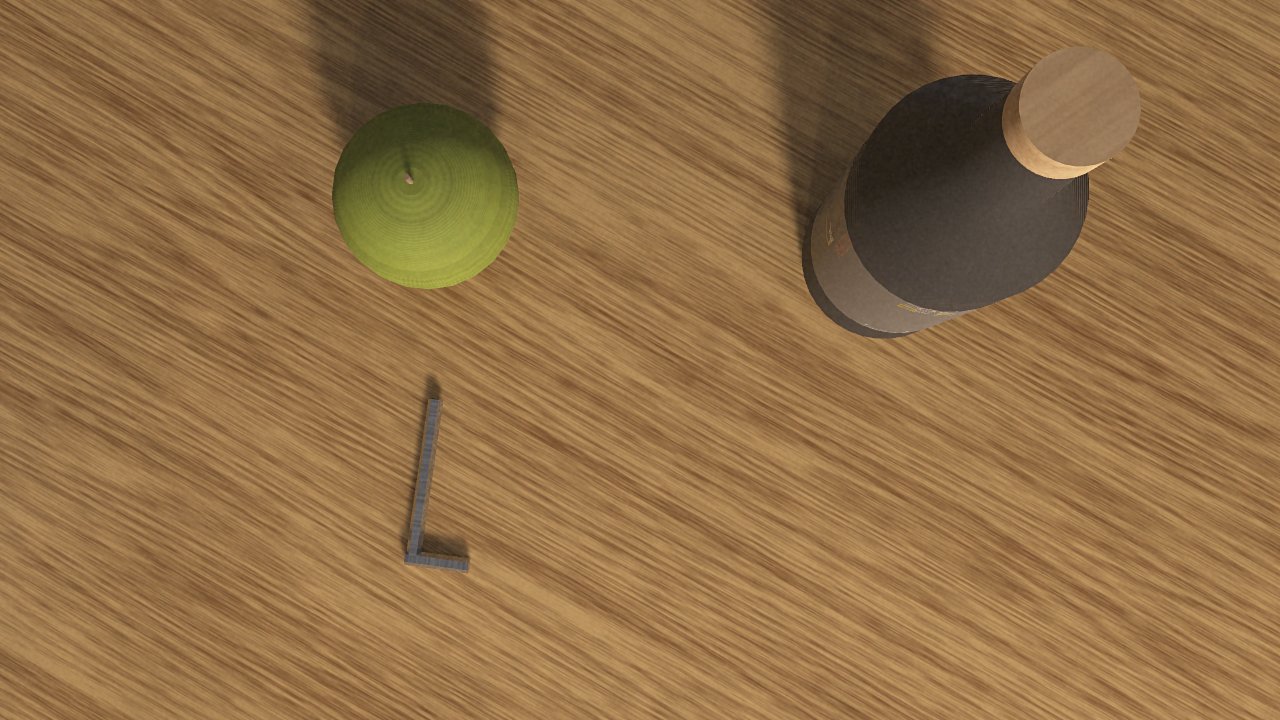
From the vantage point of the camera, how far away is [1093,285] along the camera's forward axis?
2.092ft

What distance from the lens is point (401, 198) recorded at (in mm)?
569

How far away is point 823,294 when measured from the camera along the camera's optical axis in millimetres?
605

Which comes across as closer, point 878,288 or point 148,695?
point 878,288

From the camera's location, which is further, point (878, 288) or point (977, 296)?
point (878, 288)

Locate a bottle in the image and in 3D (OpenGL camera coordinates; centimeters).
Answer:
[967, 193], at (9.7, 4.9, -40.5)

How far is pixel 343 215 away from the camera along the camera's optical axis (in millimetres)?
584

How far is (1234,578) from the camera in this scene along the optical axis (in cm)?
63.0

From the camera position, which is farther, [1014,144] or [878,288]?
[878,288]

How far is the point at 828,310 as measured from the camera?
623 mm

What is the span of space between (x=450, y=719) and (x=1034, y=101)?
0.415 m

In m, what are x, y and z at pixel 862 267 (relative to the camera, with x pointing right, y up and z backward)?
(0.080, 0.033, -0.493)

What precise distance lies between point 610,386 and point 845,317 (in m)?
0.114

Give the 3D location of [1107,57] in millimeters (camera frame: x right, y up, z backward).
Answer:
(116, 75, -340)

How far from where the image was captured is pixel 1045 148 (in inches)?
13.34

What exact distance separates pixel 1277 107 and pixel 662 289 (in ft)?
0.982

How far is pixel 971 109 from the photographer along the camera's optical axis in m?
0.411

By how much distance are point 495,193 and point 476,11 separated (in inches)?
4.55
